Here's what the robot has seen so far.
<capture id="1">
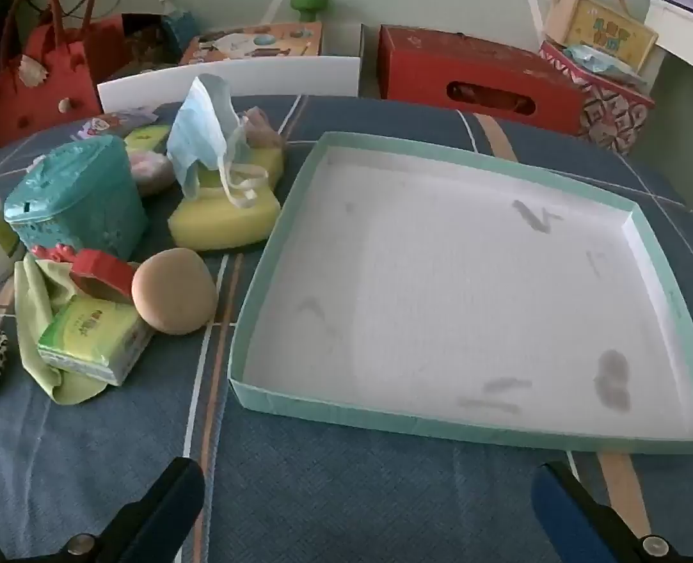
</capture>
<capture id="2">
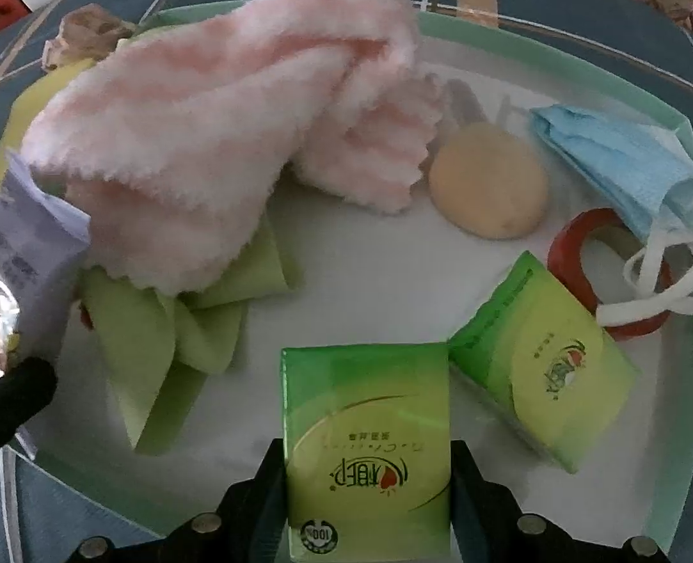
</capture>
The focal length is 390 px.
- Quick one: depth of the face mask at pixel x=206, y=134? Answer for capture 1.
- 25.0 cm
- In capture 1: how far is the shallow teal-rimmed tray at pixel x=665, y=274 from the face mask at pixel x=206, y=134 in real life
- 36.0 cm
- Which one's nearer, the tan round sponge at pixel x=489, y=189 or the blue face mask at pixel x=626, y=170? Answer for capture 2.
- the blue face mask
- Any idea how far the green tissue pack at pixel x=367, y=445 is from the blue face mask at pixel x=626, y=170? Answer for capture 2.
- 12.1 cm
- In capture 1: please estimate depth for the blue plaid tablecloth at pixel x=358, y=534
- 14.5 cm
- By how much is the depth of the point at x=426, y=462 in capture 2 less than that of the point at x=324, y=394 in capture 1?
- 9.0 cm
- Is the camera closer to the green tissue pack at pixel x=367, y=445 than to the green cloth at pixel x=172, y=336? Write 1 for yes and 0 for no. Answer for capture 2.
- 1
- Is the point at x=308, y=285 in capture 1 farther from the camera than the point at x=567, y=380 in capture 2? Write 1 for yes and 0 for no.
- 1
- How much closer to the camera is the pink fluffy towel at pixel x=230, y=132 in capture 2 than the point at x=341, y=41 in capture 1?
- 59.4 cm
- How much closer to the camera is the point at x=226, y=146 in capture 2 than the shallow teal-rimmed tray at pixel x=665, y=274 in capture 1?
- 13.4 cm
